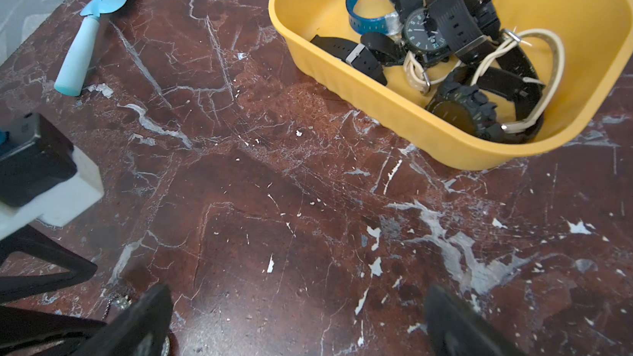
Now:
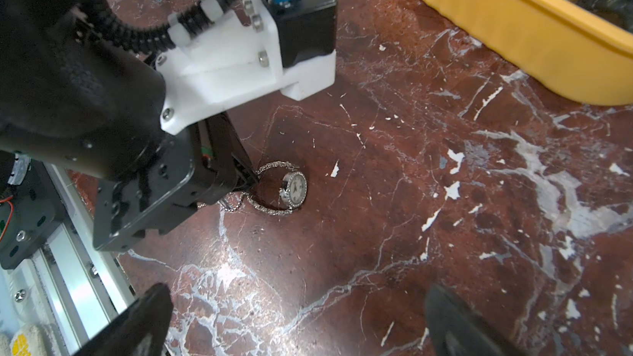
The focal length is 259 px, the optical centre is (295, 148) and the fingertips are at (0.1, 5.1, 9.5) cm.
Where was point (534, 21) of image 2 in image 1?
[404, 115]
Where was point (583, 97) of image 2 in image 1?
[459, 167]
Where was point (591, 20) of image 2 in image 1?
[440, 123]
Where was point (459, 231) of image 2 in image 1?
[387, 308]
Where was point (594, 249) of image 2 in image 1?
[494, 302]
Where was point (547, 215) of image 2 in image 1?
[454, 277]
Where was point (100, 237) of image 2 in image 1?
out of view
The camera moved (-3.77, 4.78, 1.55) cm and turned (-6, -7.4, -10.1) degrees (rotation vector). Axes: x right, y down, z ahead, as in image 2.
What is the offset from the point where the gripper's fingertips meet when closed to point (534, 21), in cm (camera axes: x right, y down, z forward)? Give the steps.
Same point in image 1: (404, 115)
Lens distortion: small
With the camera's turn undone = (404, 115) rotated by (6, 7.4, 10.1) degrees = (455, 108)
Parallax in y = 108 - 21 = 87 px
Pixels from centre = 108 - 148 = -40 px
Depth = (focal length * move down - pixels from centre * move ahead) / parallax = (259 * 4.78 - (-40) * 1.55) / 87 = (1238.02 - (-62)) / 87 = 1300.02 / 87 = 14.9 cm
Right of the camera ≈ 13.8 cm
Down from the camera ≈ -6.9 cm
Offset = (right, down, depth) - fingertips = (13.8, -6.9, 14.9) - (0.1, 5.1, 9.5) = (13.7, -12.0, 5.4) cm
Between the fingers? no
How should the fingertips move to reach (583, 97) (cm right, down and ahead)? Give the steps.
Same point in image 1: (459, 167)
Lens distortion: small
With the camera's turn undone = (459, 167) rotated by (6, 7.4, 10.1) degrees = (504, 175)
Parallax in x = 504 - 583 = -79 px
Pixels from centre = 504 - 295 = 209 px
Depth = (focal length * move right - pixels from centre * move ahead) / parallax = (259 * (-3.77) - 209 * 1.55) / (-79) = (-976.43 - 323.95) / (-79) = -1300.38 / (-79) = 16.5 cm
Right of the camera ≈ 18.4 cm
Down from the camera ≈ -3.0 cm
Offset = (right, down, depth) - fingertips = (18.4, -3.0, 16.5) - (0.1, 5.1, 9.5) = (18.3, -8.1, 7.0) cm
Between the fingers? no
